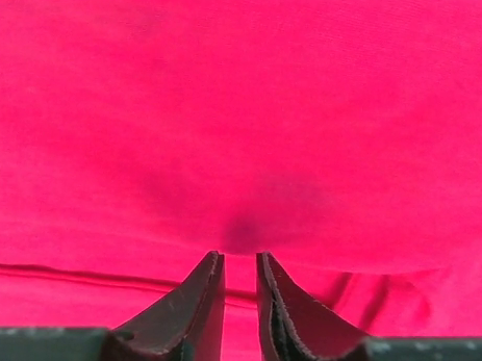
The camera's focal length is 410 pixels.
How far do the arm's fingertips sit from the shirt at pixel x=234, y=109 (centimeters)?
5.3

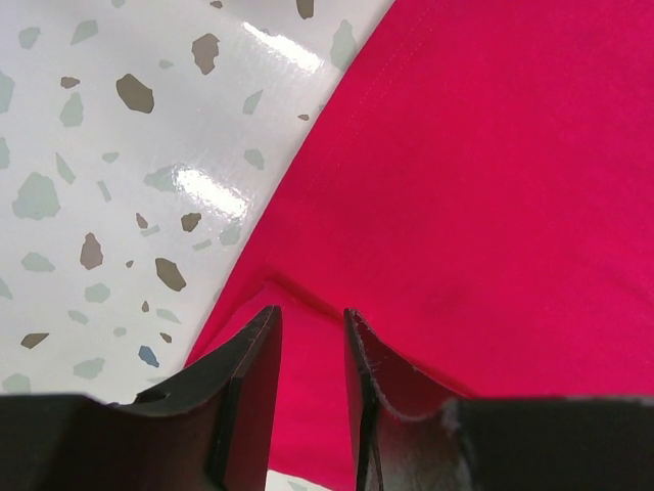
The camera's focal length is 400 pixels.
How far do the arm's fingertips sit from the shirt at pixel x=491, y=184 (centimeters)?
11.8

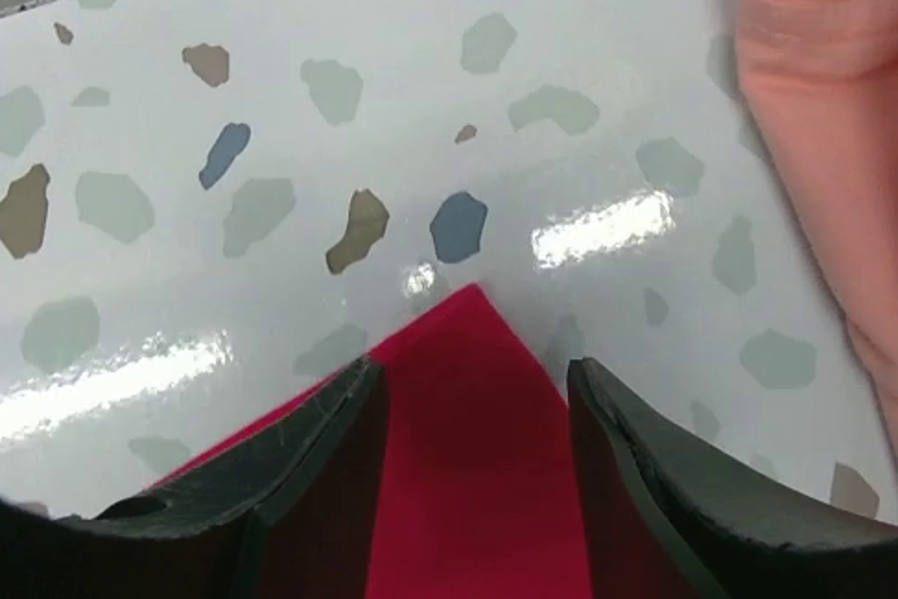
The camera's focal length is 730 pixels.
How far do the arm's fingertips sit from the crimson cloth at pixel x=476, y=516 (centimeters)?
3.6

